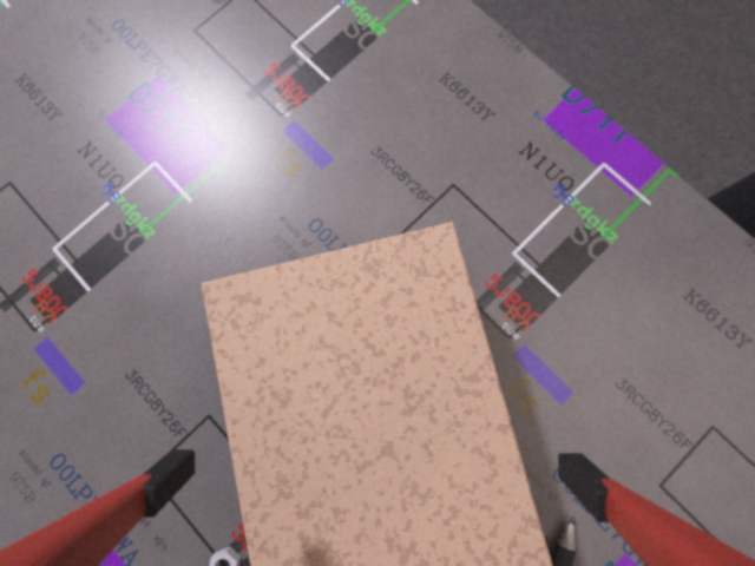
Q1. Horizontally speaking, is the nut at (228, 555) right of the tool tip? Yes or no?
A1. no

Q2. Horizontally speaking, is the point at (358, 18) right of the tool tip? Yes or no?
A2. no

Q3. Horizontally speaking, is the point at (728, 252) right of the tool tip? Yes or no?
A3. yes

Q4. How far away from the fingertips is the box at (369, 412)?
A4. 5.1 cm

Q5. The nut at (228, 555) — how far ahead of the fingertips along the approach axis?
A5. 9.9 cm

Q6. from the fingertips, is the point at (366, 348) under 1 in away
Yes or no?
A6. no

